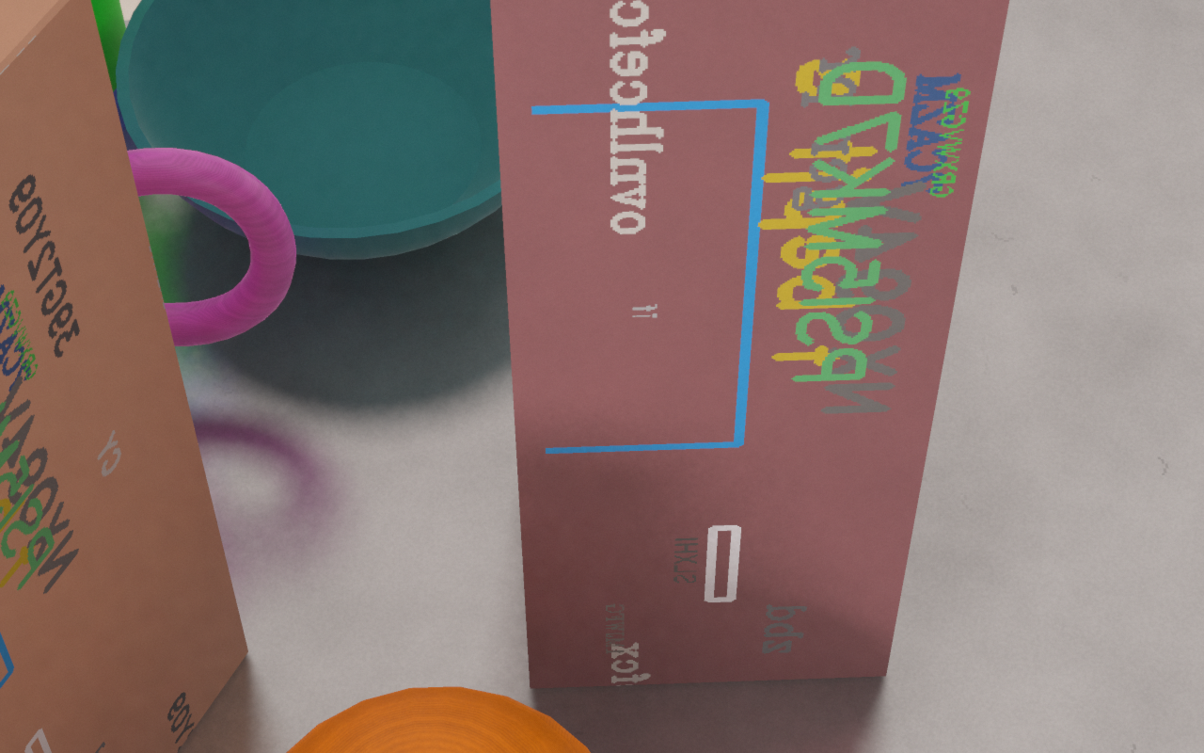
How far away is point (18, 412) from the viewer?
0.396 metres

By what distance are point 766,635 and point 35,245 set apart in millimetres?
191

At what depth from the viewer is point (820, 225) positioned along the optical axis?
1.310 feet

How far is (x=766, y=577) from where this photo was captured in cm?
48.8

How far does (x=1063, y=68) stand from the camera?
0.629 metres

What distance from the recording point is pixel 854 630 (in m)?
0.506

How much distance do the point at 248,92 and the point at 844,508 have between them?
0.223m

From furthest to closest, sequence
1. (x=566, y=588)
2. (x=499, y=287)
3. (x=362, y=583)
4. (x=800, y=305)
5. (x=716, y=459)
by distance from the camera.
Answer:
(x=499, y=287) → (x=362, y=583) → (x=566, y=588) → (x=716, y=459) → (x=800, y=305)

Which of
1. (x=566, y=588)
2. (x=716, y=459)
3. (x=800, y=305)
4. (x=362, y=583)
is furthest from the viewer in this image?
(x=362, y=583)

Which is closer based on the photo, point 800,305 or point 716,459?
point 800,305

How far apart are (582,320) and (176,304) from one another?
164mm

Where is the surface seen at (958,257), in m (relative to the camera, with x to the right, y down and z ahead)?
(0.060, -0.020, 0.407)

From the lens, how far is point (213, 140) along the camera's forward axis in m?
0.603

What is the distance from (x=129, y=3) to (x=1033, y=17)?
1.201 m

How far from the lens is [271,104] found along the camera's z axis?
61.7 cm

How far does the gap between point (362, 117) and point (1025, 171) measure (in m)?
0.168

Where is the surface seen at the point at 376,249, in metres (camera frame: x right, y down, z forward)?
(-0.052, -0.029, 0.559)

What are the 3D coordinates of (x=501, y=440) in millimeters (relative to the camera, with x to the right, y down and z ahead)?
(-23, 15, 560)

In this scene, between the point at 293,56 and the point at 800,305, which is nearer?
the point at 800,305

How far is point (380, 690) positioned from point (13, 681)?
107mm

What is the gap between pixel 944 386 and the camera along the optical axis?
569mm

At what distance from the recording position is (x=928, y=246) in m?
0.405
